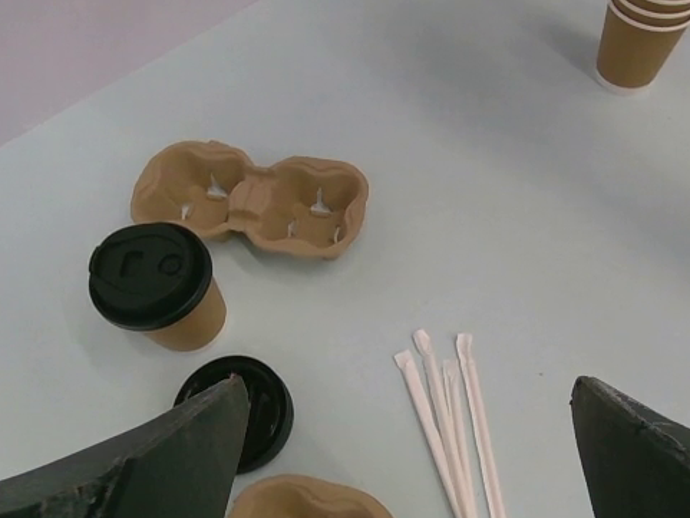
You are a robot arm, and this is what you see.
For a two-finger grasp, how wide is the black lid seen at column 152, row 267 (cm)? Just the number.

8

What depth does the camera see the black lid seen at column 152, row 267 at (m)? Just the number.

0.40

